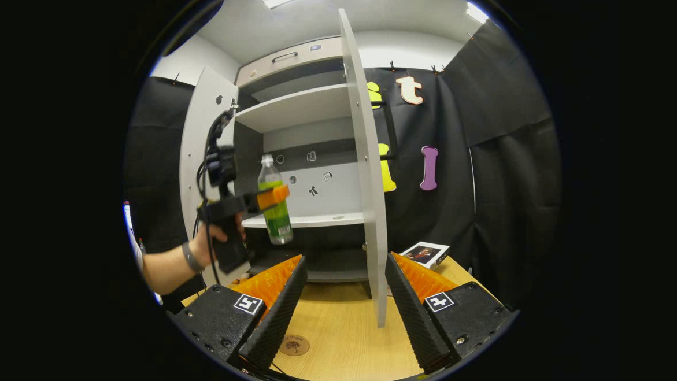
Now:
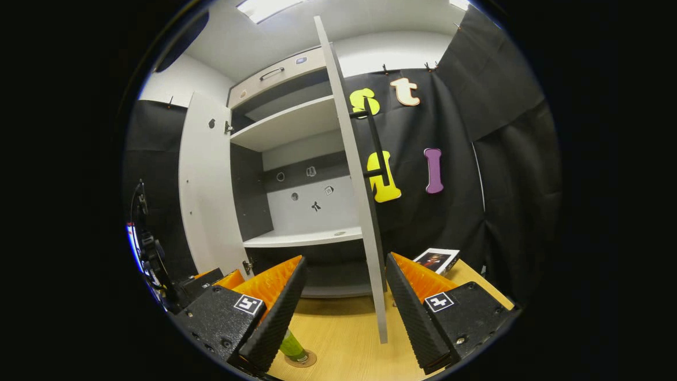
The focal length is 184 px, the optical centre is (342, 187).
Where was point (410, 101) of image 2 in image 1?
[414, 99]
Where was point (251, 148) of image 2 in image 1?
[253, 129]
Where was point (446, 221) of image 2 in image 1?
[437, 218]
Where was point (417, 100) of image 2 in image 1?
[420, 99]
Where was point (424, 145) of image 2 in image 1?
[423, 143]
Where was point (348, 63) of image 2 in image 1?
[358, 56]
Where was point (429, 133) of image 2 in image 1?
[429, 133]
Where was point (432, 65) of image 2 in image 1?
[438, 68]
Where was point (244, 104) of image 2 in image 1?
[253, 84]
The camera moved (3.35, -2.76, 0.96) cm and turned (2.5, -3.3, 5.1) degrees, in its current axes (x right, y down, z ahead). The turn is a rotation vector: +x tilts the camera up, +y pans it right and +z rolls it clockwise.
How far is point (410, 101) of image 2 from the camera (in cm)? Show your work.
Same point in image 1: (414, 99)
Lens distortion: too large to triangulate
Depth ~ 100.3 cm
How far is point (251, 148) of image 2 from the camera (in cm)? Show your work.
Same point in image 1: (253, 129)
Lens distortion: too large to triangulate
Depth ~ 71.4 cm
